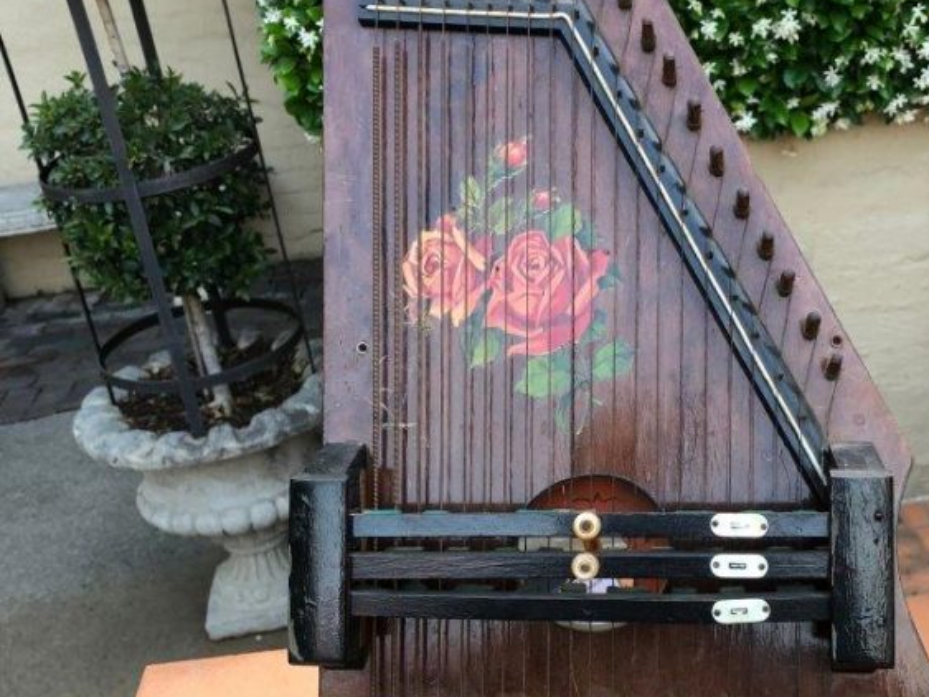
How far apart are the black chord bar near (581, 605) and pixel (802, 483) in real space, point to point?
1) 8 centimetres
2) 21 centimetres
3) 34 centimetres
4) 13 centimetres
4)

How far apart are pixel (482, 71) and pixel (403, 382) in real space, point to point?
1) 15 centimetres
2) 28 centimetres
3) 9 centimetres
1)

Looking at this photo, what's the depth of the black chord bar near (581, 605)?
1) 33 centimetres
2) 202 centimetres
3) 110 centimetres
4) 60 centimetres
4)

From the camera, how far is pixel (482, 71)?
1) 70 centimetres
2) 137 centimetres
1)

